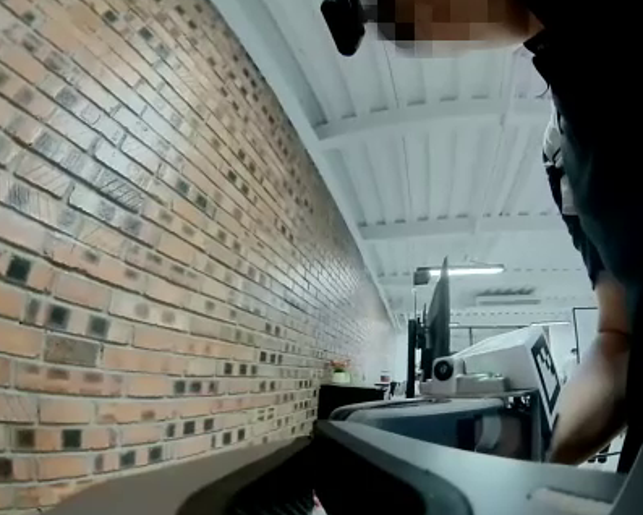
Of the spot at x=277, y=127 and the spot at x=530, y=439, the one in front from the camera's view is the spot at x=530, y=439.
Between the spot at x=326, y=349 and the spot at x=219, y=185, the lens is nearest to the spot at x=219, y=185.
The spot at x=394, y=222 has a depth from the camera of three hundred twenty-four centimetres.
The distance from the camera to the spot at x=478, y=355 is seventeen centimetres.
